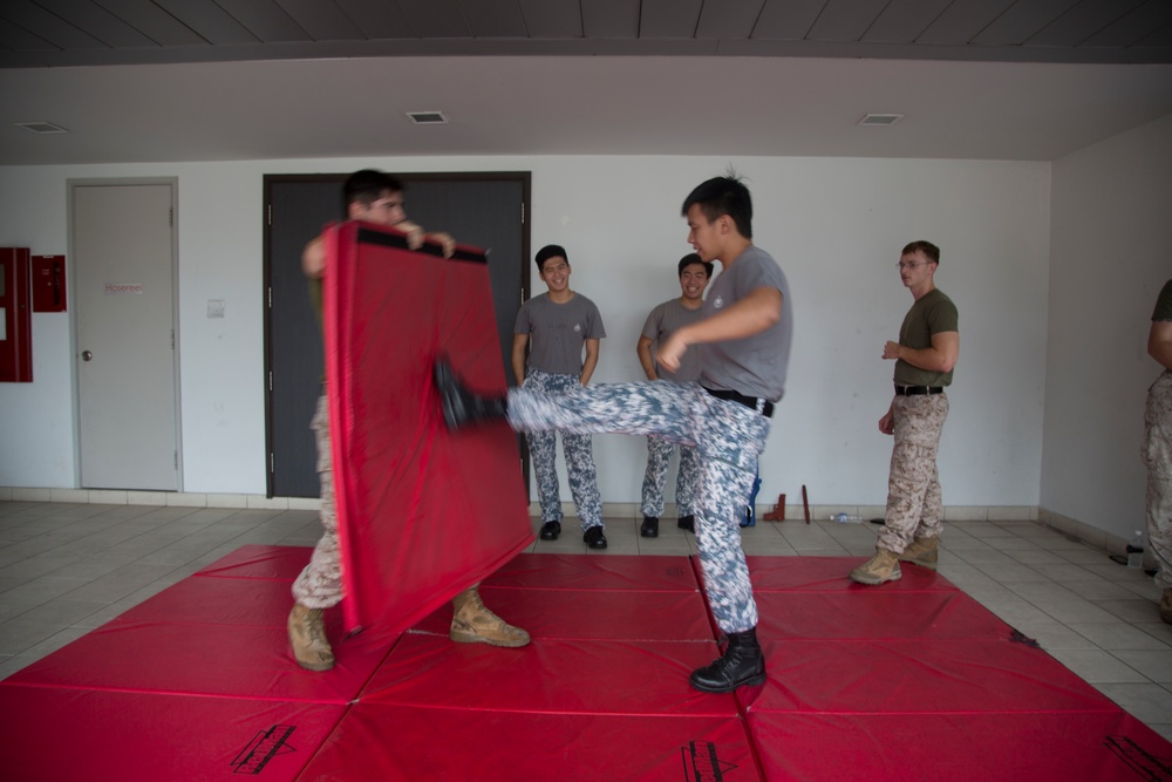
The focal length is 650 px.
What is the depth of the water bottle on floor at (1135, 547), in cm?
375.2
